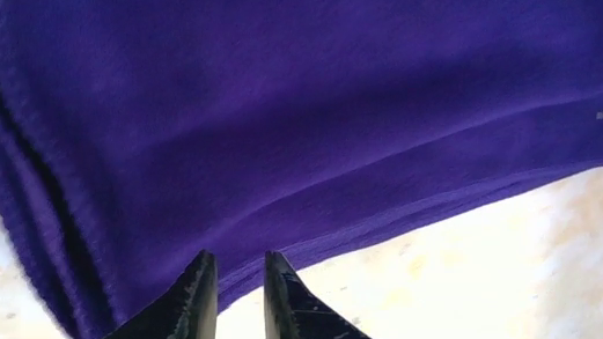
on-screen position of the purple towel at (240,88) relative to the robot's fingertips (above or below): above
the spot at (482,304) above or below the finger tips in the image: below
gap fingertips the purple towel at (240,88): 6.2 centimeters
